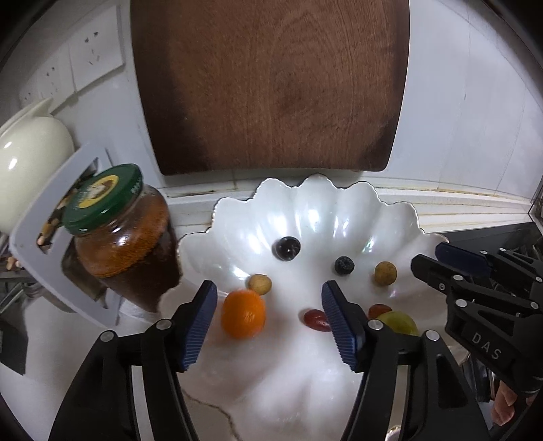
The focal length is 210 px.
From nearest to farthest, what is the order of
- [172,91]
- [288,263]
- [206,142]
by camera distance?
[172,91]
[206,142]
[288,263]

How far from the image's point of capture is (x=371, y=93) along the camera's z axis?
15.3 cm

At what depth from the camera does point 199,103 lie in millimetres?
164

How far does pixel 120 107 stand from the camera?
0.171 m

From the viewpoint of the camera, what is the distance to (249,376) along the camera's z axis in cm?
14.7

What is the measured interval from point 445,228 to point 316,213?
25.6cm

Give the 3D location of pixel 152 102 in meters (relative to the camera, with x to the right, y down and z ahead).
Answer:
(-0.116, -0.127, 0.155)

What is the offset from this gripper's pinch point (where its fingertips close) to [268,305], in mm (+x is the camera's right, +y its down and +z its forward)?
(-1, 42, 74)

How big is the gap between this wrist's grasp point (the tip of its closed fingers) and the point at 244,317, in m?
0.052

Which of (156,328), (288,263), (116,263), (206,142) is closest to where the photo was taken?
(156,328)

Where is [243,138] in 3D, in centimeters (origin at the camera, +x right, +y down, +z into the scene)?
(-2.6, -9.2, 19.4)

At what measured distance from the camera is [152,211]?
15.3 cm

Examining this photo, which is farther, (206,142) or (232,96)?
(206,142)

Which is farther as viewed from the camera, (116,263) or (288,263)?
(288,263)

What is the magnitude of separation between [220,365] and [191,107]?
0.236 meters

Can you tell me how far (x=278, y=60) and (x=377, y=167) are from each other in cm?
15.9

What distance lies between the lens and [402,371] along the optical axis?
0.427 ft

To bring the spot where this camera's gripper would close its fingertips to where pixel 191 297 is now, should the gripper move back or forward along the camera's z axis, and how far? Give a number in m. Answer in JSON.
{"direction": "forward", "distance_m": 0.036}

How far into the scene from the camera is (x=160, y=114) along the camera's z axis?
166 millimetres

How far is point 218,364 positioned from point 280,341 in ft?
0.207

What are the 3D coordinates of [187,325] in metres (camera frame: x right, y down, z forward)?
(-0.033, 0.039, 0.074)

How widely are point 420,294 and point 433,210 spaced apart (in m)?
0.204

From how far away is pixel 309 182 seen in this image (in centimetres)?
25.2

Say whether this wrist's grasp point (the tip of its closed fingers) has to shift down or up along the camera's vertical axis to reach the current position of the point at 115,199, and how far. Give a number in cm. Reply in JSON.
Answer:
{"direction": "up", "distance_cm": 5.7}

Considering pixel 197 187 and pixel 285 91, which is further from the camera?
pixel 197 187

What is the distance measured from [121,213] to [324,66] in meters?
0.208

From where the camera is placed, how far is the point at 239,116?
17.7 centimetres
